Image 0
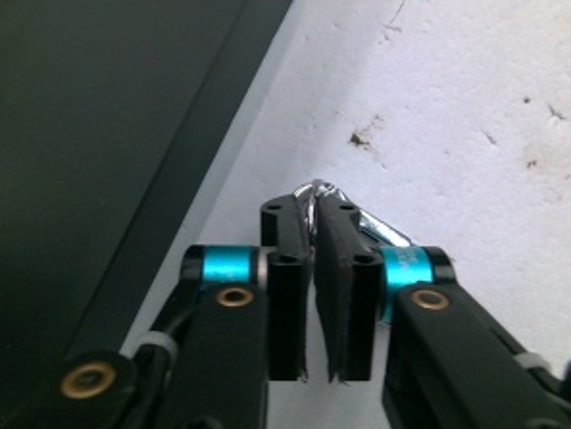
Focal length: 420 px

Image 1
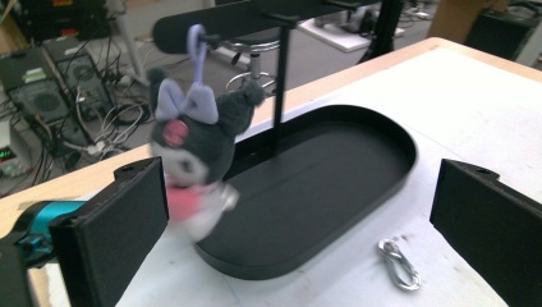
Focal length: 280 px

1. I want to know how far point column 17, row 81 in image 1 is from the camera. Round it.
The camera is separated from point column 17, row 81 in image 1 by 106 centimeters.
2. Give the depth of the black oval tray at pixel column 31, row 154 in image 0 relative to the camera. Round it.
The black oval tray at pixel column 31, row 154 in image 0 appears at a camera distance of 14 centimeters.
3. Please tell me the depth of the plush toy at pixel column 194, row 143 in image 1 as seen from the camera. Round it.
The distance between the camera and the plush toy at pixel column 194, row 143 in image 1 comes out to 19 centimeters.
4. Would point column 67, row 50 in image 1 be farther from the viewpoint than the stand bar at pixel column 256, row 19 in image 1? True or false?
True.
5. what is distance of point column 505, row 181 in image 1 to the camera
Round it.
The distance between the lens and point column 505, row 181 in image 1 is 34 centimeters.
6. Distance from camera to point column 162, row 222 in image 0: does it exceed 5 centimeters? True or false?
True.
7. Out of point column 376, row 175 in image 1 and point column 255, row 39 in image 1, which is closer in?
Between point column 376, row 175 in image 1 and point column 255, row 39 in image 1, the lens is nearest to point column 376, row 175 in image 1.
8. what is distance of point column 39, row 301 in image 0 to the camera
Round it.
Along the camera's viewing axis, point column 39, row 301 in image 0 is 12 centimeters out.
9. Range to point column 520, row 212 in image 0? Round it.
From the lens, point column 520, row 212 in image 0 is about 12 centimeters away.
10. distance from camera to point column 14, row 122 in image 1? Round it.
Looking through the camera, point column 14, row 122 in image 1 is about 128 centimeters away.
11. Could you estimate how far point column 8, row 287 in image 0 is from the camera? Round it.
Looking through the camera, point column 8, row 287 in image 0 is about 13 centimeters away.
